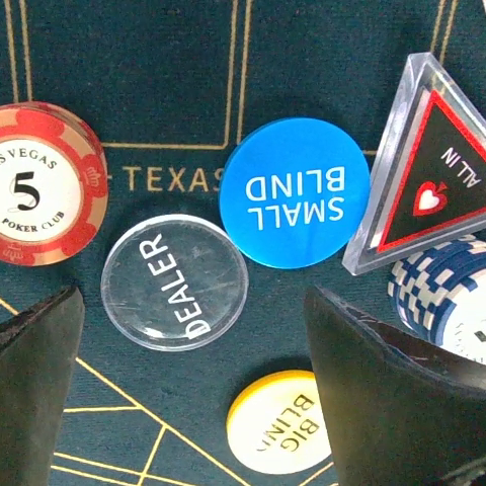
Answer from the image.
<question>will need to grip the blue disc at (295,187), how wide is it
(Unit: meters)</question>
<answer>0.049</answer>
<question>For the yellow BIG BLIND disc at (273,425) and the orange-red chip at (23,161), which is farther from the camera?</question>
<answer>yellow BIG BLIND disc</answer>
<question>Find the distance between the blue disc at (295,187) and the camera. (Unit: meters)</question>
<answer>0.139</answer>
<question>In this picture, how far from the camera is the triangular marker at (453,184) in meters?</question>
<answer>0.141</answer>
